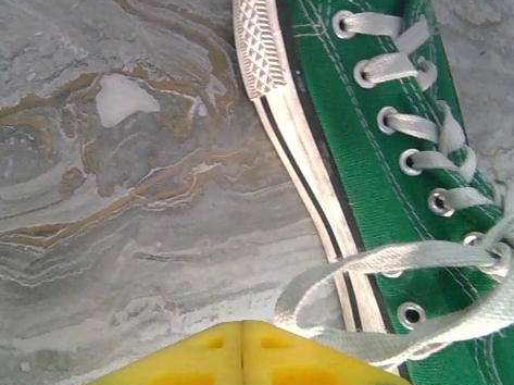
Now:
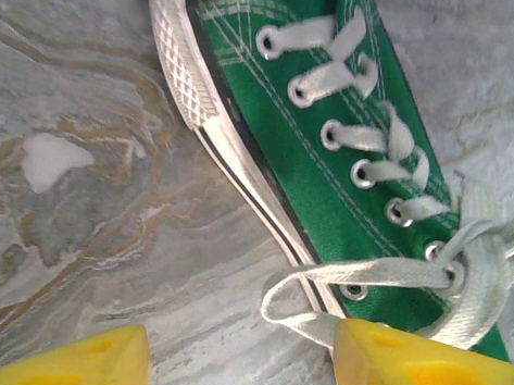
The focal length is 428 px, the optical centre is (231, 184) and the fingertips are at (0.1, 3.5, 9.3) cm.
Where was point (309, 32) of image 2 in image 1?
[381, 22]
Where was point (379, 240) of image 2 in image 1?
[419, 227]
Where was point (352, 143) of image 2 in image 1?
[406, 130]
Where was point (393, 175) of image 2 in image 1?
[442, 164]
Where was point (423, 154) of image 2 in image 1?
[471, 152]
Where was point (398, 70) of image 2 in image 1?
[450, 80]
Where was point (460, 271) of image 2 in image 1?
[506, 250]
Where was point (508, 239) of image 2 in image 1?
out of view
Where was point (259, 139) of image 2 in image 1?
[319, 111]
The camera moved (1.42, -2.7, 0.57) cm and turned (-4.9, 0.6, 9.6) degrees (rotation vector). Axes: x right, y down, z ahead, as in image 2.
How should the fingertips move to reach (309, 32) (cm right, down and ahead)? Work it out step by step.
Match in image 1: (381, 22)
Lens distortion: small
With the camera's turn undone = (381, 22) rotated by (4.9, -0.6, -9.6) degrees = (349, -44)
Disparity in y = -44 - 32 = -76 px
Pixels from centre = -44 - 184 = -228 px
Depth = (focal length · move down - pixels from centre · move ahead) / disparity = (428 · (-2.7) - (-228) · 0.57) / (-76) = (-1155.6 - (-129.96)) / (-76) = -1025.64 / (-76) = 13.5 cm
Right of the camera = (x - centre x) · depth / focal length = (309 - 231) · 13.5 / 428 = 2.5 cm
Down from the camera = (y - centre y) · depth / focal length = (32 - 184) · 13.5 / 428 = -4.8 cm
From the fingertips = (right, down, depth) - fingertips = (2.5, -4.8, 13.5) - (0.1, 3.5, 9.3) = (2.4, -8.3, 4.2) cm
Would closing now pinch that exact spot? no
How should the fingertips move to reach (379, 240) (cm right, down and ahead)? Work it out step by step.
Match in image 1: (419, 227)
Lens distortion: small
With the camera's turn undone = (419, 227) rotated by (4.9, -0.6, -9.6) degrees = (415, 159)
Disparity in y = 159 - 240 = -81 px
Pixels from centre = 159 - 184 = -25 px
Depth = (focal length · move down - pixels from centre · move ahead) / disparity = (428 · (-2.7) - (-25) · 0.57) / (-81) = (-1155.6 - (-14.25)) / (-81) = -1141.35 / (-81) = 14.1 cm
Right of the camera = (x - centre x) · depth / focal length = (379 - 231) · 14.1 / 428 = 4.9 cm
Down from the camera = (y - centre y) · depth / focal length = (240 - 184) · 14.1 / 428 = 1.8 cm
From the fingertips = (right, down, depth) - fingertips = (4.9, 1.8, 14.1) - (0.1, 3.5, 9.3) = (4.8, -1.7, 4.8) cm
Would closing now pinch that exact spot? no
